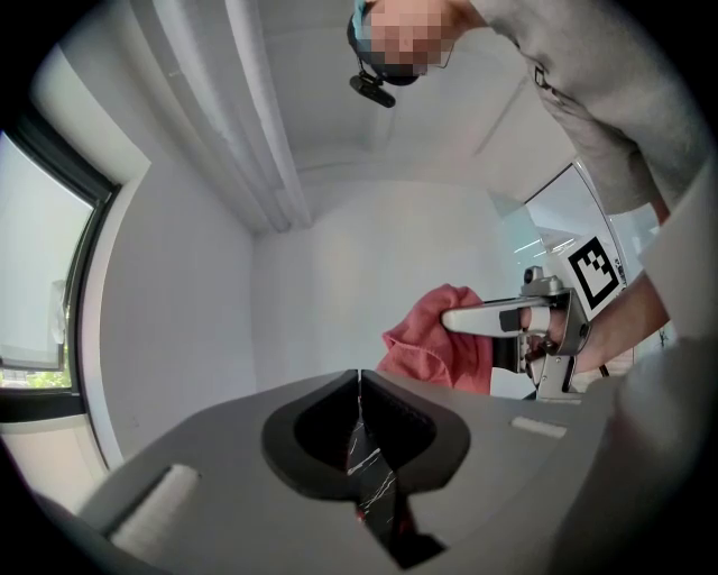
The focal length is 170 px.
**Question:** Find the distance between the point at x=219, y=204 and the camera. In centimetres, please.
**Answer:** 84 cm

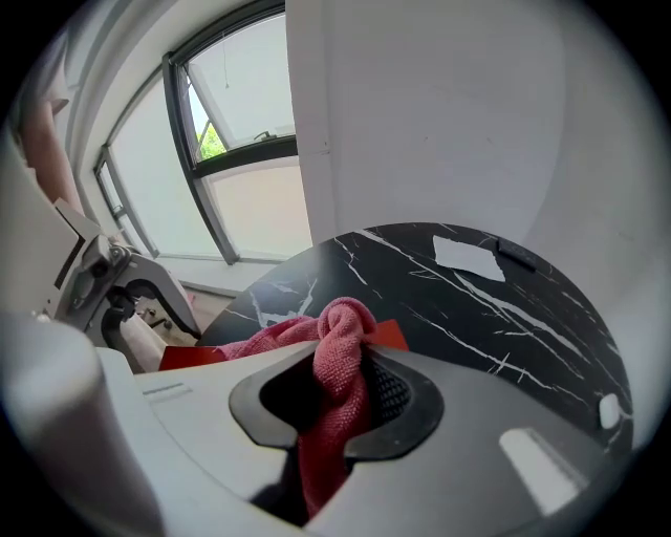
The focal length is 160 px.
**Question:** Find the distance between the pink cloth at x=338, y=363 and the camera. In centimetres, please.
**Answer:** 7 cm

